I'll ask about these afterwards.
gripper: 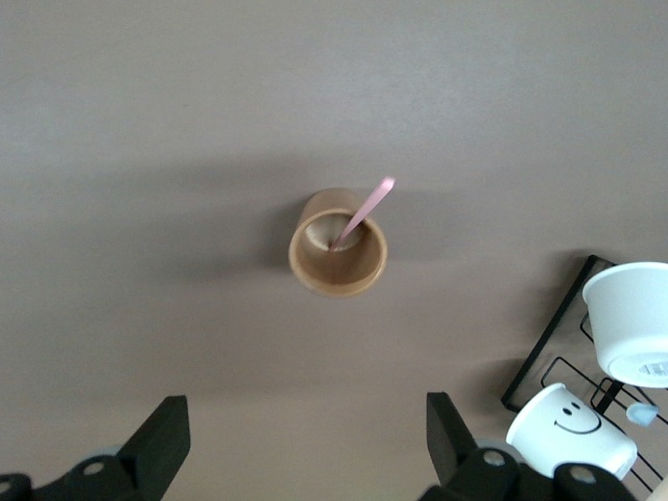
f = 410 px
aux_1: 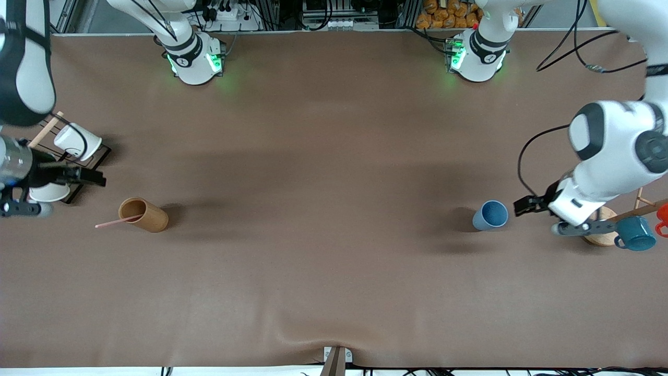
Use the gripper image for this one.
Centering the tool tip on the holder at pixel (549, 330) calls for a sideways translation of 282 mm to the right.
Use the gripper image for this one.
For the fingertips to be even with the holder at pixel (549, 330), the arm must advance 333 mm.
